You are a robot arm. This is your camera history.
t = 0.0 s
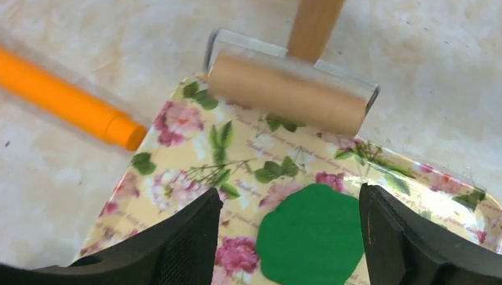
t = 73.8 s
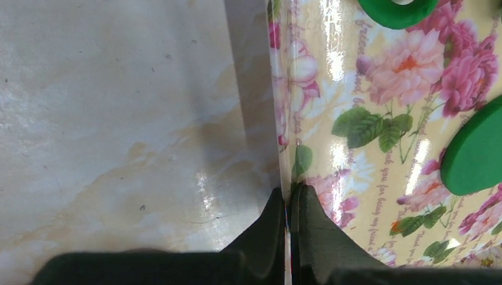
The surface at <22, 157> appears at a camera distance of 109mm.
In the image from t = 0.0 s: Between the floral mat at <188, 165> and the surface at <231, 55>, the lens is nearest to the surface at <231, 55>.
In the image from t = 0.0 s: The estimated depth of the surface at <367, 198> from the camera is 136mm.
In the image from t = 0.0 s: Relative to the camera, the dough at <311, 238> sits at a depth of 276mm.
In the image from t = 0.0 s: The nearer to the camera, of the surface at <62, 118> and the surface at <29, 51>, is the surface at <62, 118>.
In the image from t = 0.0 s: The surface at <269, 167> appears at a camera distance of 302mm.
